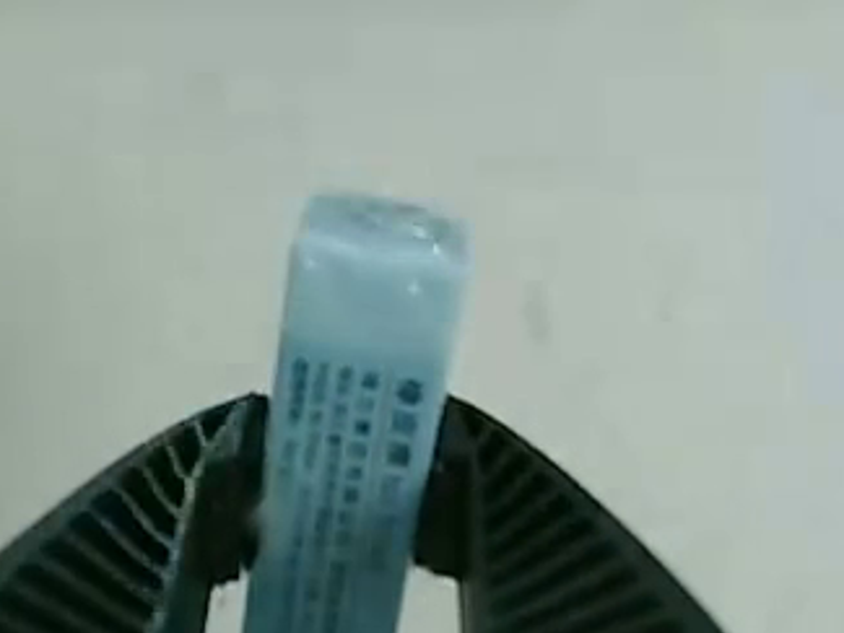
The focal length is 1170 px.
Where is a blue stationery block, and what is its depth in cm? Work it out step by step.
Position in the image: (351, 473)
Opposite edges: (264, 480), (421, 503)
Apparent span = √((421 − 264)² + (503 − 480)²) = 159 px
True span ≈ 1.7 cm
Depth = focal length × true span / apparent span = 1170 × 1.7 / 159 = 12.5 cm
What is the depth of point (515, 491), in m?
0.12
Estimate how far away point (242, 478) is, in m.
0.12
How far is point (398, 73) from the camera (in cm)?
41.7
